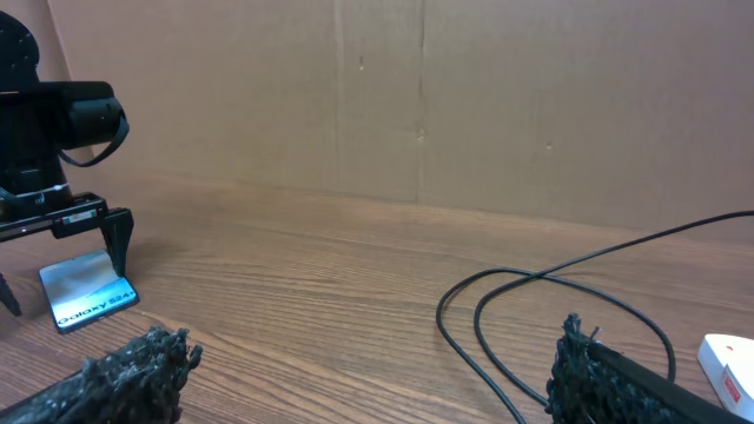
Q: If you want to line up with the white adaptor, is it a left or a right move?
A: Right
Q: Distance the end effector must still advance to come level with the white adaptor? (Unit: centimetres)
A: 16.2 cm
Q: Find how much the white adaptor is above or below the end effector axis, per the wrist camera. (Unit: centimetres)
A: 16.0 cm down
